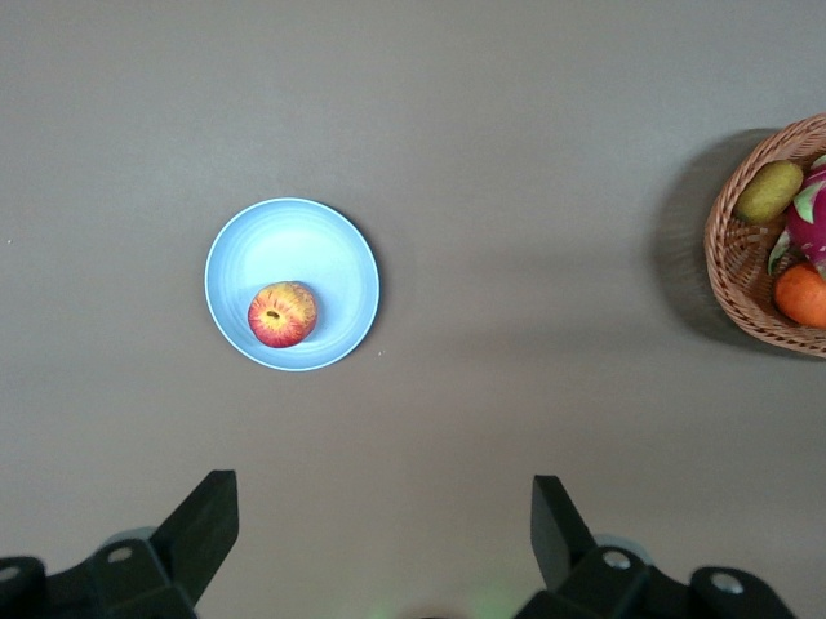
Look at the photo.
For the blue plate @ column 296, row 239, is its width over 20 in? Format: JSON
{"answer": false}
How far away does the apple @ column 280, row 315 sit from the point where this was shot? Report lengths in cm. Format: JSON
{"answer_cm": 53.7}
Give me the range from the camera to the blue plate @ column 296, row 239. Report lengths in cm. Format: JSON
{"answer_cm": 57.8}
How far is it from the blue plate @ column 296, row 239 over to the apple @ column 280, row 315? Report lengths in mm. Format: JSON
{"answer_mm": 97}
